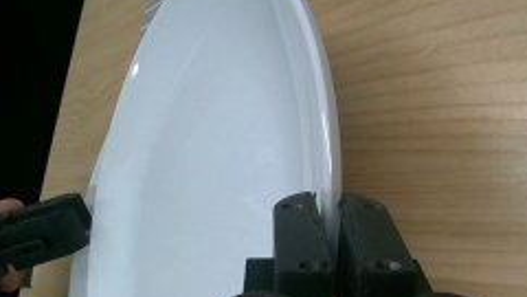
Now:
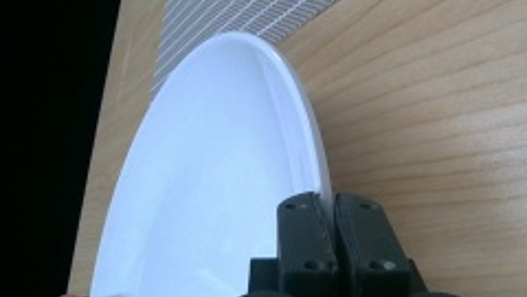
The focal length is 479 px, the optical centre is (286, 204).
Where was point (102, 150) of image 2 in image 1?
[82, 60]
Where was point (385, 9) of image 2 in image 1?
out of view
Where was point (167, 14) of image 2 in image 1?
out of view
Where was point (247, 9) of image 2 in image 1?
out of view
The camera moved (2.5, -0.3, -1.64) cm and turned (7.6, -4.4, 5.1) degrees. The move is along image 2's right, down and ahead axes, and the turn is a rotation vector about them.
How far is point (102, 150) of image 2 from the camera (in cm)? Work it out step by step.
In image 1: (82, 60)
Lens distortion: small
Corrected for the turn = (82, 60) rotated by (-7.6, 4.4, -5.1) degrees = (121, 146)
Parallax in x = 121 - 102 = 19 px
Pixels from centre = 121 - 286 = -165 px
Depth = (focal length × move right - pixels from centre × move ahead) / parallax = (479 × 2.5 - (-165) × (-1.64)) / 19 = (1197.5 - 270.6) / 19 = 926.9 / 19 = 48.8 cm
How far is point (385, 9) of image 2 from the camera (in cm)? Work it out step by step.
In image 1: out of view, so can't triangulate
Estimated depth ≈ 17.0 cm
